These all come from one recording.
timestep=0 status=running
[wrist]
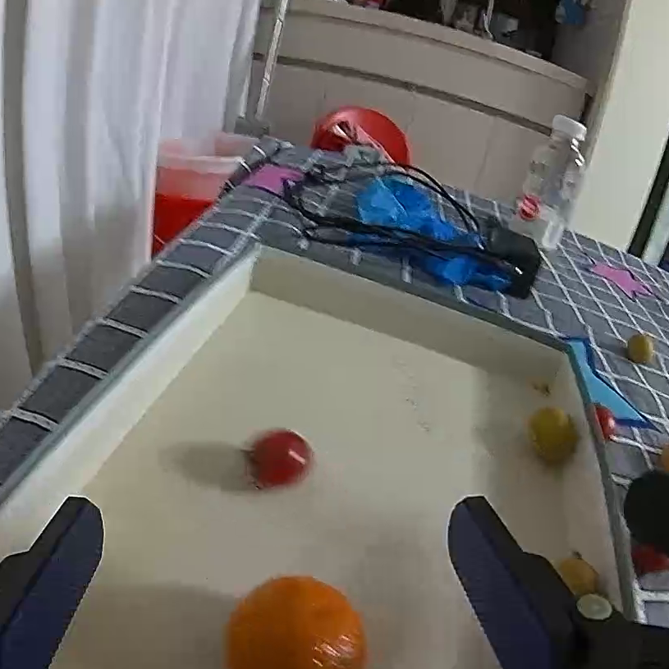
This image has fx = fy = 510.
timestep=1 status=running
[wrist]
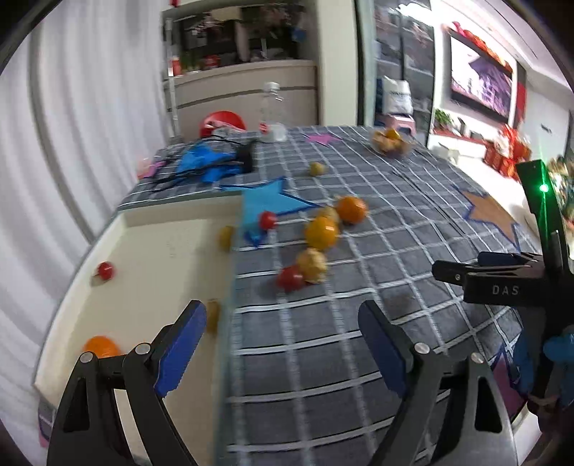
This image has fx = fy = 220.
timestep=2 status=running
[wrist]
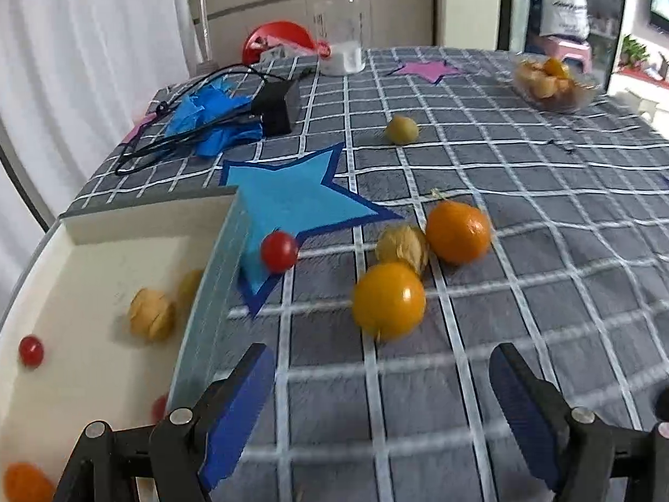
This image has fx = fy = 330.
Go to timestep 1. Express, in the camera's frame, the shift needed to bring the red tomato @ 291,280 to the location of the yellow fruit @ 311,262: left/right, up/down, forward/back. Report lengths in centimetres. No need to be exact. right 2 centimetres, up 2 centimetres, forward 0 centimetres
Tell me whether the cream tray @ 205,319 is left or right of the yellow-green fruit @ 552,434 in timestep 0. left
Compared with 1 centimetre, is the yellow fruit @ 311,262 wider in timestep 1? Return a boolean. true
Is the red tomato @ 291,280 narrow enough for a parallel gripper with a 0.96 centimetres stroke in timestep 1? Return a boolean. false
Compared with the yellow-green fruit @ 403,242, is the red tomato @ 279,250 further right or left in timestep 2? left
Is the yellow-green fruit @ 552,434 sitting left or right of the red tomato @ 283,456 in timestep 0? right
